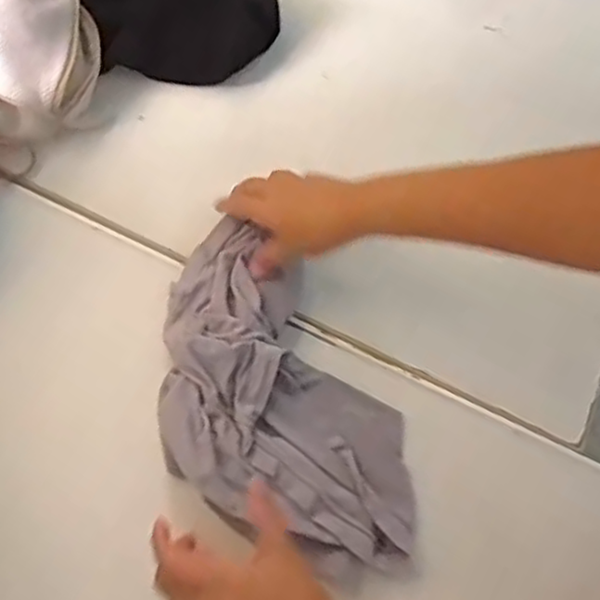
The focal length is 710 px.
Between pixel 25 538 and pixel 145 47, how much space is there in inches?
17.46

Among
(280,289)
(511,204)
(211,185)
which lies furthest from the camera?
(211,185)

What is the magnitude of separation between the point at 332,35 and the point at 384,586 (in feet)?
1.601

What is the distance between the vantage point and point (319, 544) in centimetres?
51.7

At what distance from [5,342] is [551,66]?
570 millimetres

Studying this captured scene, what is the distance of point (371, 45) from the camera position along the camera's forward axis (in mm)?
698

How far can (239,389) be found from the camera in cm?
53.8

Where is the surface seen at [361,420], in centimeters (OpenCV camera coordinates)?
(4.4, 8.9, 56.2)

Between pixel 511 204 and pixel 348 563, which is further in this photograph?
pixel 348 563

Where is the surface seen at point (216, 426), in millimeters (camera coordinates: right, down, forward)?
(-62, 90, 527)

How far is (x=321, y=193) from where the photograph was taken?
0.476 m

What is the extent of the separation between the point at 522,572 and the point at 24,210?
47.7 cm

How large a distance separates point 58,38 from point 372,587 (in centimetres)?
50.6

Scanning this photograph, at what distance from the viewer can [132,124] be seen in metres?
0.642

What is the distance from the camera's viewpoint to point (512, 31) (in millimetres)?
699

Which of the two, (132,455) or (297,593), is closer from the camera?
(297,593)

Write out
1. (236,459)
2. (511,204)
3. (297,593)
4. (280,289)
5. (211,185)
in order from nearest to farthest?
1. (511,204)
2. (297,593)
3. (236,459)
4. (280,289)
5. (211,185)

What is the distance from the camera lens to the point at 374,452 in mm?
556

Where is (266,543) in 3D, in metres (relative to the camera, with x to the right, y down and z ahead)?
(-0.023, 0.148, 0.461)

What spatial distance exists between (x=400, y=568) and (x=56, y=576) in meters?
0.282

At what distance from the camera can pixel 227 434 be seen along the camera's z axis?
524 mm

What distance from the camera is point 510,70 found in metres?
0.699
